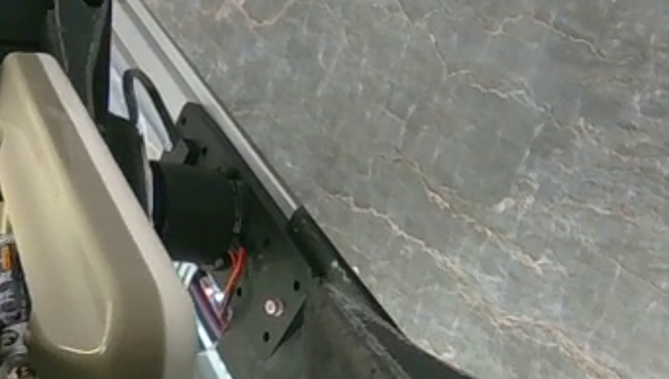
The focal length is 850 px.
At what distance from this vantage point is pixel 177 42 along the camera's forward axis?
647 mm

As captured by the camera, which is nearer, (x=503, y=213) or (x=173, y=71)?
(x=503, y=213)

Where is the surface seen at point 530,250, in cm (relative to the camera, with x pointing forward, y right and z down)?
(38.8, 8.1, 2.6)

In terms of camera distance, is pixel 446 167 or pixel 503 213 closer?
pixel 503 213

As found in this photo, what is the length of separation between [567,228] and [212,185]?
8.91 inches

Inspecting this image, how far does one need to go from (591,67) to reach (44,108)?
264mm

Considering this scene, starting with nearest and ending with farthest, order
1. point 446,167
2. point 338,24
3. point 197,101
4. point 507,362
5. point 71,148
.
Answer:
point 71,148 < point 507,362 < point 446,167 < point 338,24 < point 197,101

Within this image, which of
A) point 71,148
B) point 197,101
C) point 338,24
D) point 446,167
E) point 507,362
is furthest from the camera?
point 197,101

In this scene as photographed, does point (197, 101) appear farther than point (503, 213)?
Yes

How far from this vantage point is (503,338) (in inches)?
15.51

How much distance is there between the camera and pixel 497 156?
16.09 inches

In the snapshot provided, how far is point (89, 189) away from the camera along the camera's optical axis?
5.54 inches

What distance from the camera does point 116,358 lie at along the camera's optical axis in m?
0.115

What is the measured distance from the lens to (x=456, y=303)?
1.360 ft

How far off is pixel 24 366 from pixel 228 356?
41.4cm

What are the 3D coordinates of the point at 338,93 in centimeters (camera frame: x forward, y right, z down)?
(49.7, 0.0, -5.5)

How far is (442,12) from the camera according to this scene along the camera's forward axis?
44.4cm

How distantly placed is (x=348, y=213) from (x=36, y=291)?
13.74 inches

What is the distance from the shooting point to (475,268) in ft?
1.343

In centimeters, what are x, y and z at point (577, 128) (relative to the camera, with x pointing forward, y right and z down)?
(37.8, 9.8, -2.5)

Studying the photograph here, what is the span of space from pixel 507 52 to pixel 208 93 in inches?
9.92

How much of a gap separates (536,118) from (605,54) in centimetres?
3.9

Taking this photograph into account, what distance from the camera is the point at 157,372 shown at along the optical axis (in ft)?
0.384
